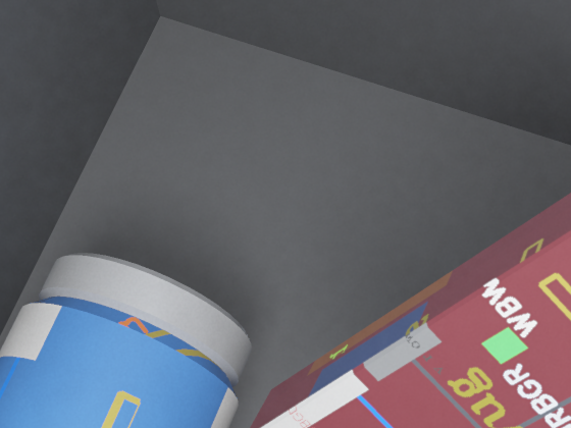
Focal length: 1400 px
**How far apart are the spot at x=59, y=373 and the jar at x=105, y=383 in real space, point to point? Answer in cm.**
1.4 cm

**is the spot at x=504, y=404 nearer to camera compared to the jar at x=105, y=383**
yes

**Camera distance of the spot at x=59, y=373? Answer in cm.**
39.4 cm

